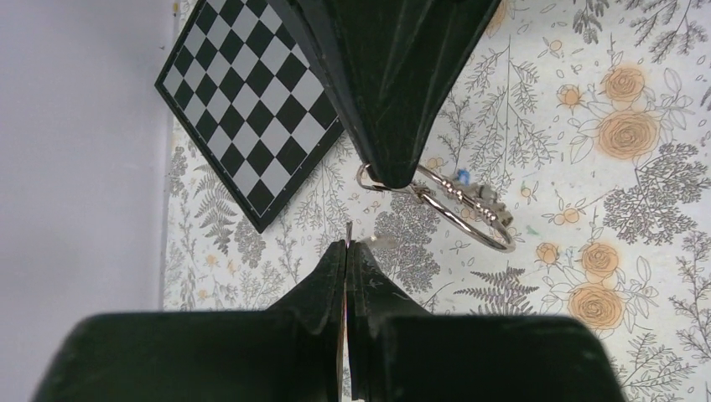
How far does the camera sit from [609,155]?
299 millimetres

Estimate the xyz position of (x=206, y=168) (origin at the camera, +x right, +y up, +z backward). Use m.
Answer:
(-0.225, 0.054, -0.537)

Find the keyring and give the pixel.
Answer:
(509, 237)

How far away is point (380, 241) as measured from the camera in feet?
1.311

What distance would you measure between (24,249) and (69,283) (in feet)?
0.245

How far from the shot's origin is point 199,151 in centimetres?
54.5

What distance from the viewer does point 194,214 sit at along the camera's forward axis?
0.553 metres

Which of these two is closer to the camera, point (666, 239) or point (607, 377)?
point (607, 377)

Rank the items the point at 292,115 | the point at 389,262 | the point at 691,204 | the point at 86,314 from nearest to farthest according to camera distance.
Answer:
1. the point at 691,204
2. the point at 389,262
3. the point at 292,115
4. the point at 86,314

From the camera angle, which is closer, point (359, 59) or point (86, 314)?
point (359, 59)

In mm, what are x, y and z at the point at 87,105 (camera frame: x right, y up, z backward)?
(-378, 140, -499)

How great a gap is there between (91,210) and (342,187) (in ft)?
1.254

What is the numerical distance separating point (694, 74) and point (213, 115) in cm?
51.0

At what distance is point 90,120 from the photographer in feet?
1.654

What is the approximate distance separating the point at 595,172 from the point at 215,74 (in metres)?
0.466

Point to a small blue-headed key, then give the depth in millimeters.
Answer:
[463,176], 357 millimeters

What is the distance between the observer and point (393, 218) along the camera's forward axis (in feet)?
1.292

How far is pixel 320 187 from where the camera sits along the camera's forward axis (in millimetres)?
439

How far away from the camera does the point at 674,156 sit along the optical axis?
0.279 meters
